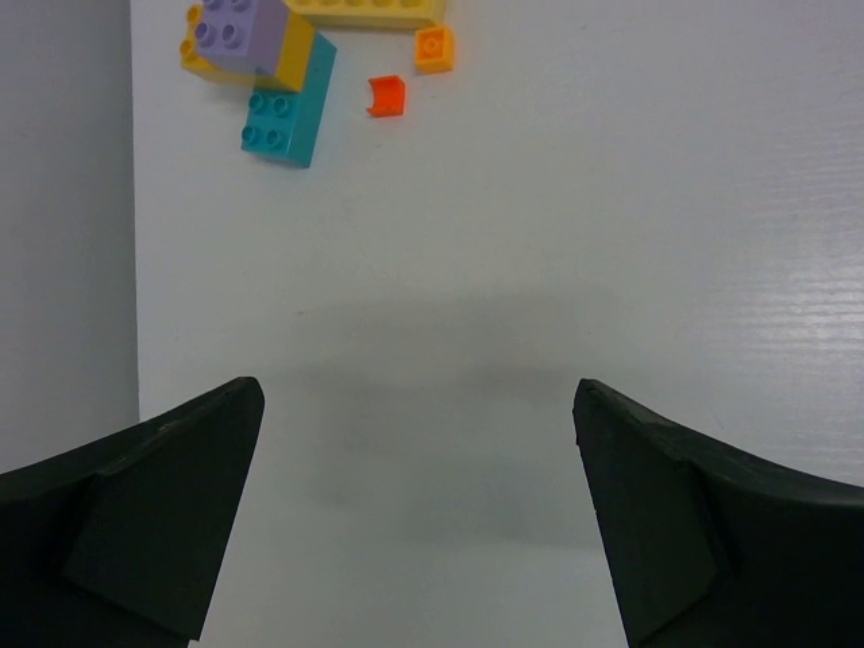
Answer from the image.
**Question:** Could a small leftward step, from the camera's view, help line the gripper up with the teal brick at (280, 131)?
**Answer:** yes

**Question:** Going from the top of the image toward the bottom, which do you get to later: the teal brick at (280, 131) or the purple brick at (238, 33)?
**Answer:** the teal brick

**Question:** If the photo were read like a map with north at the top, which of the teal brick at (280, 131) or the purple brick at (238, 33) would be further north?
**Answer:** the purple brick

